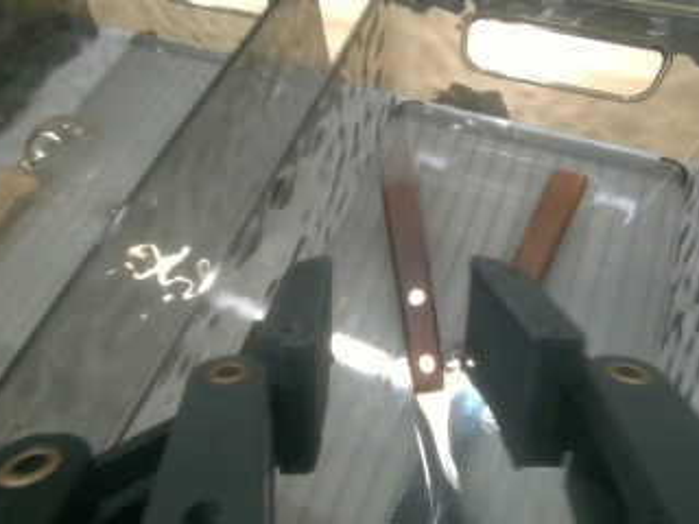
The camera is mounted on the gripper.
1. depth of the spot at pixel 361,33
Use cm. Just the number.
19.4
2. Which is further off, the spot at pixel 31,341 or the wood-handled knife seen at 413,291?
wood-handled knife seen at 413,291
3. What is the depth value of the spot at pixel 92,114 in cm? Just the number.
29.1
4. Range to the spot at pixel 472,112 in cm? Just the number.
25.4
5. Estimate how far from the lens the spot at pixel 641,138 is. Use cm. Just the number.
22.6
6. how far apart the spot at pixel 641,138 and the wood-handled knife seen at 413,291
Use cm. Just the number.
13.4
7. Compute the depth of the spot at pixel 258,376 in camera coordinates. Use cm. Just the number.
7.1
